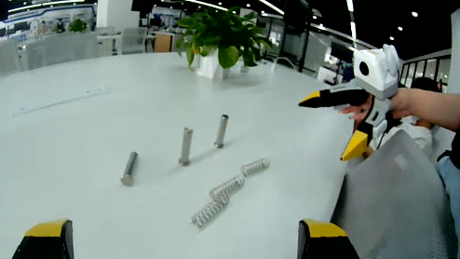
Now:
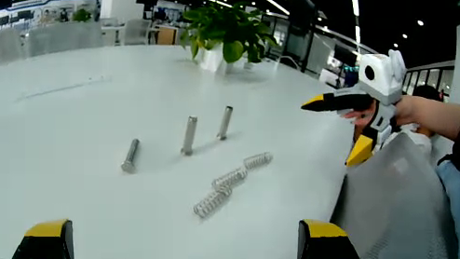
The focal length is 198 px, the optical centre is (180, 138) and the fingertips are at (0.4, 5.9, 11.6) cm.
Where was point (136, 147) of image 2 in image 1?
[135, 160]
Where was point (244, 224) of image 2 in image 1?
[242, 232]
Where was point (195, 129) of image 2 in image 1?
[191, 139]
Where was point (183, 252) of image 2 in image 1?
out of view
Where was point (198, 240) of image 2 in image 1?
[197, 250]
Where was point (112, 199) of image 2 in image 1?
[111, 212]
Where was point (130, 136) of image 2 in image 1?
[128, 149]
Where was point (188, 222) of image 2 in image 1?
[186, 233]
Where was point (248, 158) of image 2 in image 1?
[245, 165]
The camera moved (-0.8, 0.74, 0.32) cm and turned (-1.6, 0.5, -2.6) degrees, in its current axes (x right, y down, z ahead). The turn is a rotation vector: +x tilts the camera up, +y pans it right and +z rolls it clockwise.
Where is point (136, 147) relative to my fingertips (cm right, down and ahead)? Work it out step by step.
In image 1: (135, 160)
Lens distortion: small
Corrected for the turn = (135, 160) rotated by (1.6, -0.5, 2.6) degrees = (132, 152)
Shift in y = 152 - 147 = 5 px, too small to triangulate
Depth by eye ~ 28.1 cm
Right of the camera ~ -6.4 cm
Down from the camera ~ 1.3 cm
From the fingertips = (right, down, depth) - fingertips = (-6.4, 1.3, 28.1) - (0.4, 5.9, 11.6) = (-6.8, -4.6, 16.5) cm
Would closing now pinch that exact spot? no
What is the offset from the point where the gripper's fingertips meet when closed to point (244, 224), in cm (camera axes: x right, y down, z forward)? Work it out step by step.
In image 1: (242, 232)
Lens distortion: too large to triangulate
Depth by eye ~ 19.9 cm
Right of the camera ~ 7.2 cm
Down from the camera ~ 9.7 cm
From the fingertips = (right, down, depth) - fingertips = (7.2, 9.7, 19.9) - (0.4, 5.9, 11.6) = (6.8, 3.8, 8.3) cm
Would closing now pinch that exact spot? no
